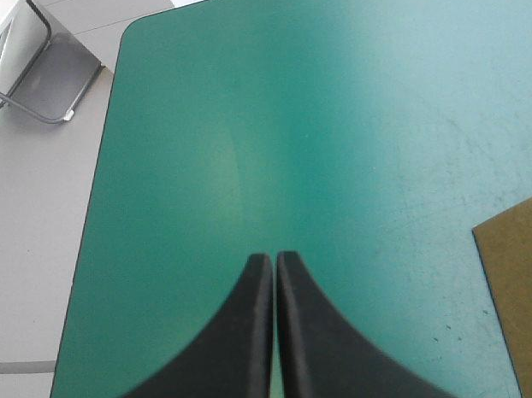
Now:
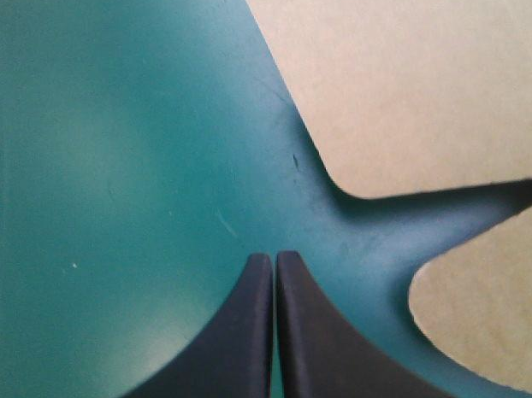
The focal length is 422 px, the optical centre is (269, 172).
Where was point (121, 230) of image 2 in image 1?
out of view
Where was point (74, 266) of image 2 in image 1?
out of view
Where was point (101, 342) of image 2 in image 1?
out of view
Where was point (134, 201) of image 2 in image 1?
out of view
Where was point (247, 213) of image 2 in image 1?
out of view
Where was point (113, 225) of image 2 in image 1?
out of view
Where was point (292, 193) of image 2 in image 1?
out of view
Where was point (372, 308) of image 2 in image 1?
out of view
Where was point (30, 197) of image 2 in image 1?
out of view
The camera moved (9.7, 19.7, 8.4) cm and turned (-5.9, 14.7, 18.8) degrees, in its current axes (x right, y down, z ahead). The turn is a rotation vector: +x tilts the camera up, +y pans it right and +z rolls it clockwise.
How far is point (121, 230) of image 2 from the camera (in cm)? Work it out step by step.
In image 1: out of view, so can't triangulate
Depth by eye ≈ 24.5 cm
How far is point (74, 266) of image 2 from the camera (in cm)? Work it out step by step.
In image 1: out of view, so can't triangulate
Depth by eye ≈ 24.4 cm
